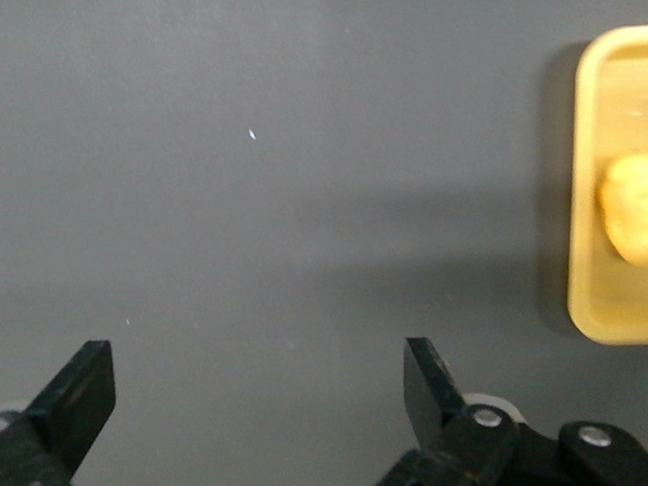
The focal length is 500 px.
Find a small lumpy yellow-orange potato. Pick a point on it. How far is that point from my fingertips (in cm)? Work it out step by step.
Where the fingertips would meet: at (260, 371), depth ≈ 16.4 cm
Small lumpy yellow-orange potato: at (644, 191), depth ≈ 37.1 cm
Forward = object depth - fingertip depth = 37.1 - 16.4 = 20.7 cm
Right of the fingertips ≈ 27.7 cm
Down from the fingertips ≈ -5.6 cm
Distance = √(forward² + right² + down²) = √(20.7² + 27.7² + (-5.6)²) = 35.0 cm
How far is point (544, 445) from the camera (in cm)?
10.3
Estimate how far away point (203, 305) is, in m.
0.474
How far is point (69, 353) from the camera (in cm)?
49.3
